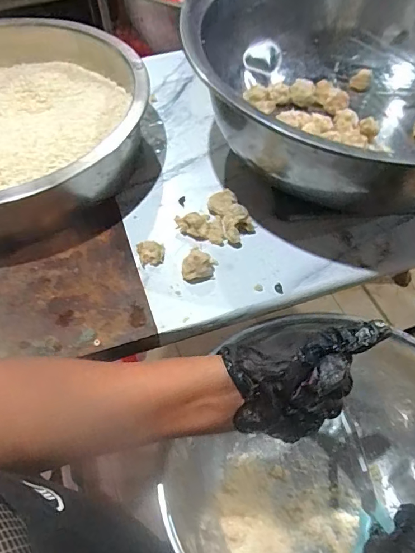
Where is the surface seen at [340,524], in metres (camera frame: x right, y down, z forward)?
(0.142, 0.266, 0.418)

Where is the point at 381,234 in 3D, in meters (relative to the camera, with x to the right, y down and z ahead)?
(0.196, -0.042, 0.495)

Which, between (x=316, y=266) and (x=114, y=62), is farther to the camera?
(x=114, y=62)

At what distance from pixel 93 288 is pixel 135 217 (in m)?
0.11

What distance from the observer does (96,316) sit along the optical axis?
42.7cm

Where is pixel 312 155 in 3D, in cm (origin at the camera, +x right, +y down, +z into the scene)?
(9.6, -10.5, 41.1)

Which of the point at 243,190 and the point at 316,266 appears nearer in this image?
the point at 316,266

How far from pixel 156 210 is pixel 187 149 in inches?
4.70

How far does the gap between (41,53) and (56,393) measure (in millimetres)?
568

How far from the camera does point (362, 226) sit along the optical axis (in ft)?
1.64

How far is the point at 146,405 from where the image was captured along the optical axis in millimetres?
296

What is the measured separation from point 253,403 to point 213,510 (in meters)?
0.20

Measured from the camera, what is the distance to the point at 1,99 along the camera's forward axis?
2.147ft

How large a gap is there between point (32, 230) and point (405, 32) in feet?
1.83

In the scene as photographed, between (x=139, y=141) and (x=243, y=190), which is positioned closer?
(x=243, y=190)

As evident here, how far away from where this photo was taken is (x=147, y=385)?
29.8cm

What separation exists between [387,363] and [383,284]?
1214 millimetres

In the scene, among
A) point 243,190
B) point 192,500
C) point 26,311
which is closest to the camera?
point 192,500

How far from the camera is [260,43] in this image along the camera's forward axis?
2.101 ft

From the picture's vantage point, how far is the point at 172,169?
571mm

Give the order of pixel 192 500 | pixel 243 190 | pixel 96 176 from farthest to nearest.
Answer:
1. pixel 243 190
2. pixel 96 176
3. pixel 192 500

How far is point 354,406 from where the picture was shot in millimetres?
484

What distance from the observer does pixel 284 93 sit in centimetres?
62.0
